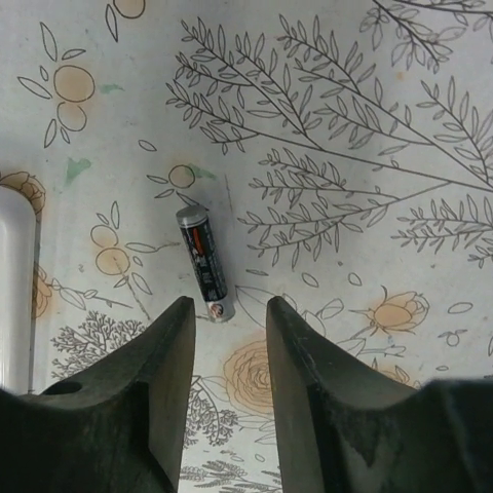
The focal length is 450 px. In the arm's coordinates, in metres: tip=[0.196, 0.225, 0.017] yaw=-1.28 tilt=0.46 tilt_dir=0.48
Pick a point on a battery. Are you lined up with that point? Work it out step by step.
Battery: pixel (193, 220)
Where the gripper would land: (233, 286)
Gap right in the picture ≈ -0.012 m
Gap up in the picture ≈ 0.029 m
Picture right, in the arm's axes = (cos(yaw), sin(yaw)) = (cos(-1.28), sin(-1.28)) = (0.287, -0.958)
Picture up, in the arm's axes = (-sin(yaw), cos(yaw)) = (0.958, 0.287)
Move = gap right * picture right + gap up * picture up = -0.012 * (0.287, -0.958) + 0.029 * (0.958, 0.287) = (0.024, 0.020) m
Goal = tip + move = (0.196, 0.225) + (0.024, 0.020) = (0.220, 0.245) m
Length of the move = sqrt(0.024^2 + 0.020^2) = 0.031 m
Lined up (within 0.02 m)? 0.031 >= 0.02, so no
